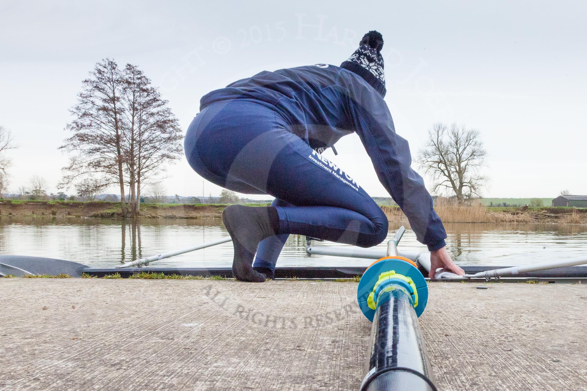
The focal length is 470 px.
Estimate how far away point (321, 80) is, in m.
1.464
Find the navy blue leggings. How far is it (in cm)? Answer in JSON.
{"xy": [281, 175], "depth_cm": 140.0}
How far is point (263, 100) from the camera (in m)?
1.436
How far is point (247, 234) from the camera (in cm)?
147.5
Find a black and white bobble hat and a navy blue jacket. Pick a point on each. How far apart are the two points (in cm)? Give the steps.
Black and white bobble hat: at (368, 61), depth ~ 156.5 cm
Navy blue jacket: at (339, 116), depth ~ 152.5 cm
Offset across the image ~ 21.5 cm
Depth offset = 156.5 - 152.5 = 4.0 cm
Total distance = sqrt(offset across the image**2 + depth offset**2) = sqrt(21.5**2 + 4.0**2) = 21.9 cm
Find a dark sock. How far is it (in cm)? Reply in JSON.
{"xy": [249, 236], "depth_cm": 147.7}
